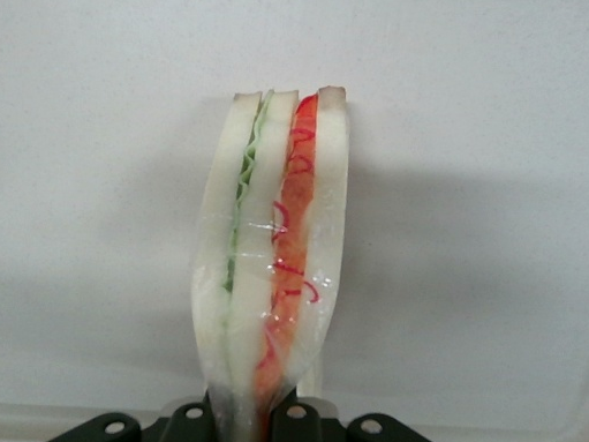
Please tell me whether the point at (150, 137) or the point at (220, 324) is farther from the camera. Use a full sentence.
Of the two, the point at (150, 137) and the point at (220, 324), the farther is the point at (150, 137).
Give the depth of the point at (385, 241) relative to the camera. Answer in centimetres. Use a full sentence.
The picture puts the point at (385, 241) at a depth of 22.5 centimetres.
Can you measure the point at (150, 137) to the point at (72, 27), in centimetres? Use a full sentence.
distance from the point at (150, 137) to the point at (72, 27) is roughly 5.5 centimetres
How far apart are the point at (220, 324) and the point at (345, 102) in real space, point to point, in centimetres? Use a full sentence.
Measured in 3D, the distance from the point at (220, 324) to the point at (345, 102) is 10.6 centimetres.
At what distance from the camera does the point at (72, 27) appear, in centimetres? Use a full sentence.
In this image, the depth of the point at (72, 27) is roughly 19.3 centimetres.
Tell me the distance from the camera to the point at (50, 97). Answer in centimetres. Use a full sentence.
The camera sees the point at (50, 97) at a depth of 20.1 centimetres.
